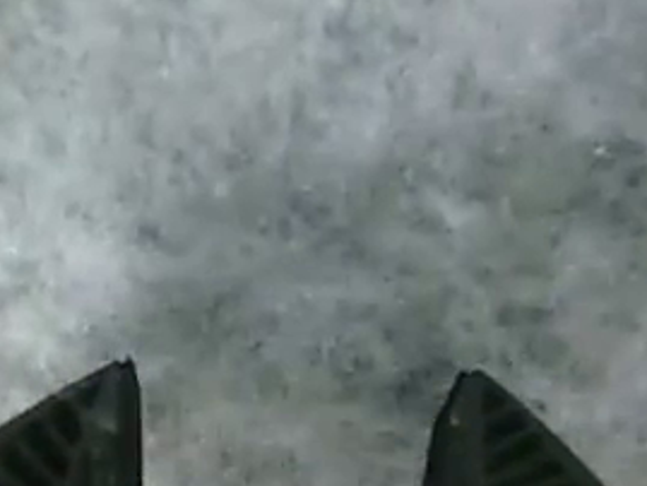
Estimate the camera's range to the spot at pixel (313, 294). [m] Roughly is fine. 0.13 metres
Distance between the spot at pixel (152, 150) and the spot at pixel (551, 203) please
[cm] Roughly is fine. 4 centimetres
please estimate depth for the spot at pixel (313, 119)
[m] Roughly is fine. 0.12 metres
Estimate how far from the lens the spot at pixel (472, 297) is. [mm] 128 millimetres
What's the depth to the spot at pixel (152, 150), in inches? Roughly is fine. 5 inches
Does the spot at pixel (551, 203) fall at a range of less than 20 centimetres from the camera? yes
